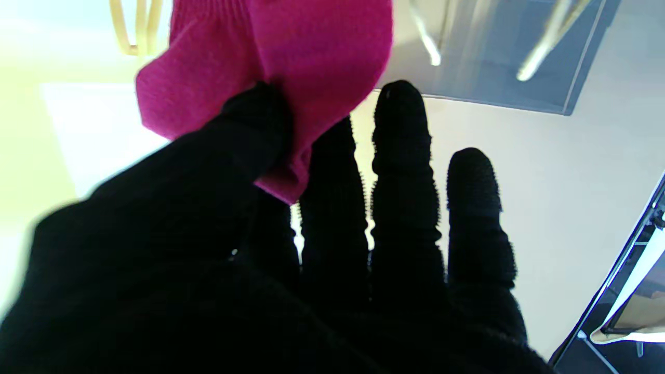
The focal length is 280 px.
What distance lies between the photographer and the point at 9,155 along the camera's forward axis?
0.395m

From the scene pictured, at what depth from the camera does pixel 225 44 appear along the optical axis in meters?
0.106

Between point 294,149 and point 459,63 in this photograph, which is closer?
point 294,149

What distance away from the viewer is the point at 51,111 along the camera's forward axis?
388mm

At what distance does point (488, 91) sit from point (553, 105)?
0.388 ft

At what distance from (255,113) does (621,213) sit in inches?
27.74

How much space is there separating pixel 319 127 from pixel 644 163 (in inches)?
26.45

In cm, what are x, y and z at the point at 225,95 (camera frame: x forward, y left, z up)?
(11.1, 4.3, 3.4)

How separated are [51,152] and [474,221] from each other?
21.73 inches

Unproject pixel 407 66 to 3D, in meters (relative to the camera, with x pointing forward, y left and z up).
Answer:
(0.408, -0.104, 0.168)

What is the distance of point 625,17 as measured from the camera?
405mm

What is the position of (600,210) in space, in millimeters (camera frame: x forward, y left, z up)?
(515, -487, -51)

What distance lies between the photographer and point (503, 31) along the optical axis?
0.408 m

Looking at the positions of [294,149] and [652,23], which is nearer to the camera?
[294,149]

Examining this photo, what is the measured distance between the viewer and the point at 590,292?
1.907ft

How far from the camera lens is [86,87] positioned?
0.389 metres

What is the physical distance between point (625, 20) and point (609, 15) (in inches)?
1.11

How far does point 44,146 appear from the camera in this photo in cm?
40.0

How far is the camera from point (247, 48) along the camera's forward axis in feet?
0.340

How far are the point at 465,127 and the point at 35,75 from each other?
0.616 m

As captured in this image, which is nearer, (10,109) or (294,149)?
(294,149)
